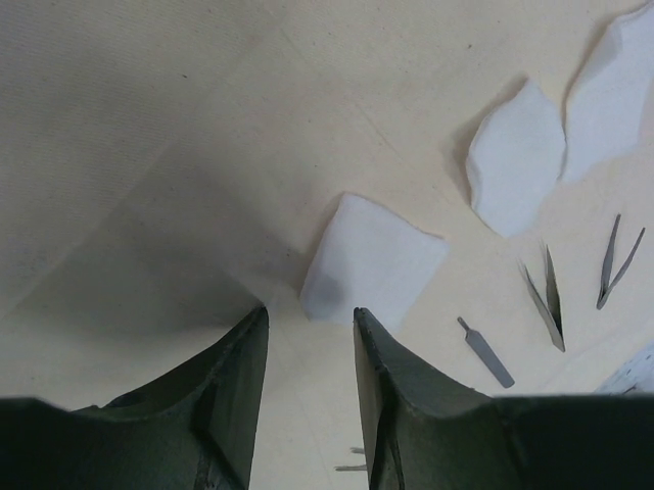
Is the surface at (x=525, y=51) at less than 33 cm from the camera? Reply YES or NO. YES.
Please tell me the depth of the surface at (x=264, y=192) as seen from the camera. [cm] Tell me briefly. Relative to the camera, the surface at (x=264, y=192) sits at a depth of 12.3 cm.
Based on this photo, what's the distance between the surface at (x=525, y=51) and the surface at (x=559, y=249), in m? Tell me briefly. The distance of the surface at (x=525, y=51) from the surface at (x=559, y=249) is about 0.126 m.
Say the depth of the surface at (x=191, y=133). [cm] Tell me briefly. Seen from the camera, the surface at (x=191, y=133) lies at a depth of 10.4 cm.
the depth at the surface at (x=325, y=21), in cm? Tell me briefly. The z-distance from the camera to the surface at (x=325, y=21) is 10.6 cm.
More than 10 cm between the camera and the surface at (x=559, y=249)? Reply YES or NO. YES.
